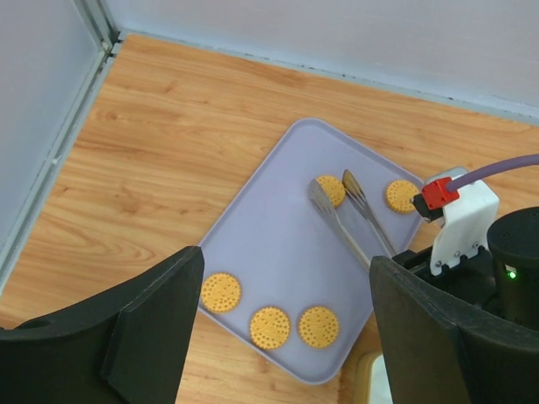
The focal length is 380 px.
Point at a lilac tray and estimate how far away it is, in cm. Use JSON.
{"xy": [271, 243], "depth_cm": 48.2}
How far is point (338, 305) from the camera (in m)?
0.46
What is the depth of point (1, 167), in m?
0.47
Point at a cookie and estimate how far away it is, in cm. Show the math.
Position in the image: (268, 323)
Endpoints: (269, 306), (269, 349)
Apparent size = 349 - 306 = 43 px
Physical size ≈ 4.8 cm
Distance from the camera = focal length × physical size / apparent size = 380 × 4.8 / 43 = 42.4 cm
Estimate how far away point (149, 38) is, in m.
0.59
